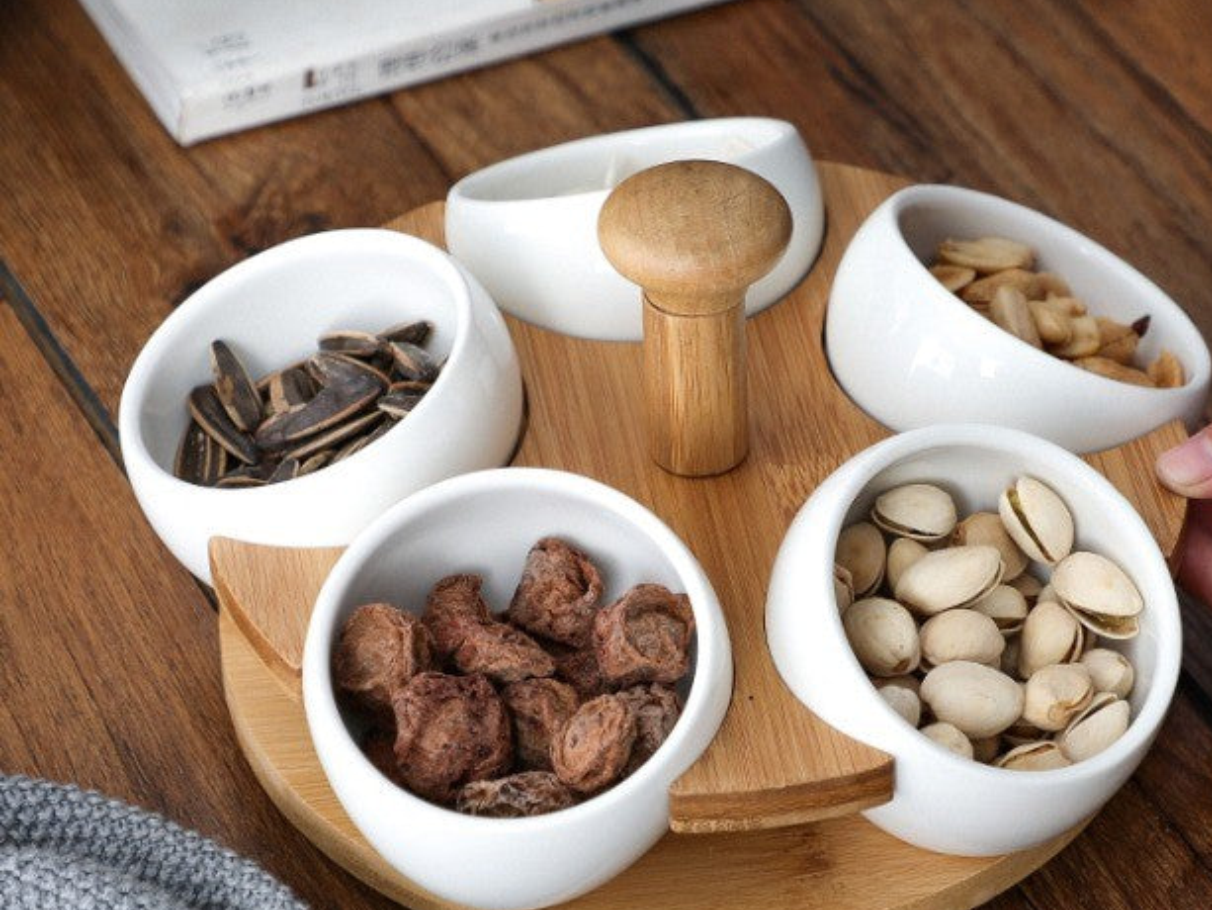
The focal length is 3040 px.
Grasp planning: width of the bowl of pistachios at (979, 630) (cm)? Just about 10.7 cm.
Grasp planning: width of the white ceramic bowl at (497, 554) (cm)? Just about 10.6 cm.
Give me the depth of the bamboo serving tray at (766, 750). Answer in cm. 73.8 cm.
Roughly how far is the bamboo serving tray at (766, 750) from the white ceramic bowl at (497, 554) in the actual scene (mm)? Just about 95 mm.
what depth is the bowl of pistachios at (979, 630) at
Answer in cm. About 75.8 cm.
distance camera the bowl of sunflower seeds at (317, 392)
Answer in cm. Roughly 81.7 cm from the viewpoint.
